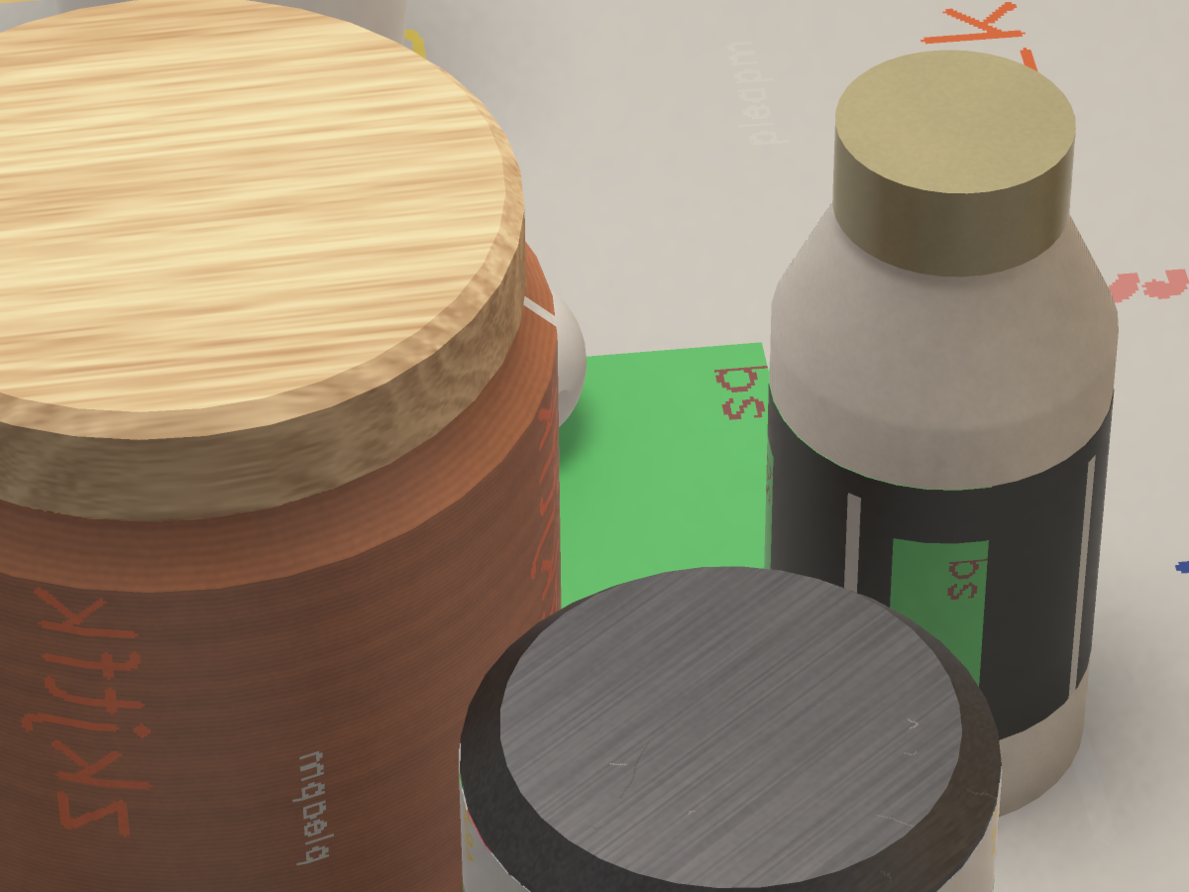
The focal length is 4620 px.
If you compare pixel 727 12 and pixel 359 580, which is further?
pixel 727 12

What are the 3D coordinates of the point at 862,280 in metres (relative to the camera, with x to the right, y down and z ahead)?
(0.034, -0.021, 0.579)

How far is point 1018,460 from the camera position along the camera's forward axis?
0.585 m

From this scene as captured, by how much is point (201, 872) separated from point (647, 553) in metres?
0.173

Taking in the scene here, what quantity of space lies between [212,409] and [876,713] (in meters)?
0.076

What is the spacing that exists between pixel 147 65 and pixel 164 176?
2.1 centimetres

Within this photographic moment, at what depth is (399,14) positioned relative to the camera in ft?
2.332

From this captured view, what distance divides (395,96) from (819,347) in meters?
0.093

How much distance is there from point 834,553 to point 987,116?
62 mm

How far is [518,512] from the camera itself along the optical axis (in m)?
0.504

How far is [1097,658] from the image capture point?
0.651 m

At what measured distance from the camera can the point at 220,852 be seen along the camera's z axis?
505 mm

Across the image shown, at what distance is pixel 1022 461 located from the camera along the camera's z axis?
1.922 ft

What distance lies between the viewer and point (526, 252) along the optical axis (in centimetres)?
52.0

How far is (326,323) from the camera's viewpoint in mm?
481

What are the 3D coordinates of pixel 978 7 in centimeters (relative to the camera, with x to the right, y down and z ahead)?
(6.4, -7.3, 77.2)

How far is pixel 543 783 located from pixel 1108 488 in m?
0.251

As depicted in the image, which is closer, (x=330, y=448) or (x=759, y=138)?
(x=330, y=448)

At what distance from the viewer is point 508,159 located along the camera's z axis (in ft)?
1.653

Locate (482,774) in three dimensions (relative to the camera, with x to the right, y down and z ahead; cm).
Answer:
(-1.1, 3.2, 44.7)
